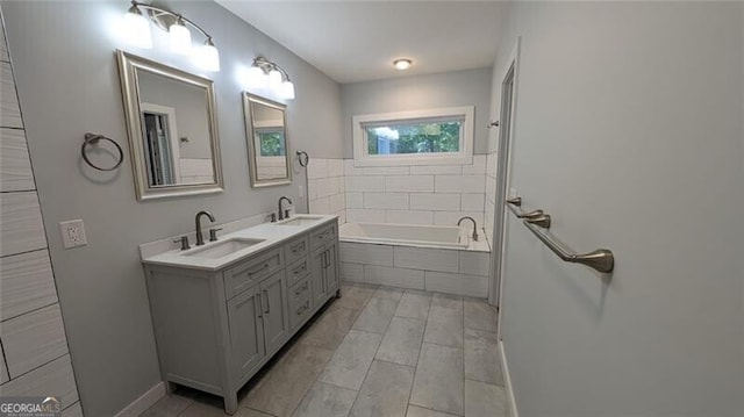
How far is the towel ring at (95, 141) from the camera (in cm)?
129.8
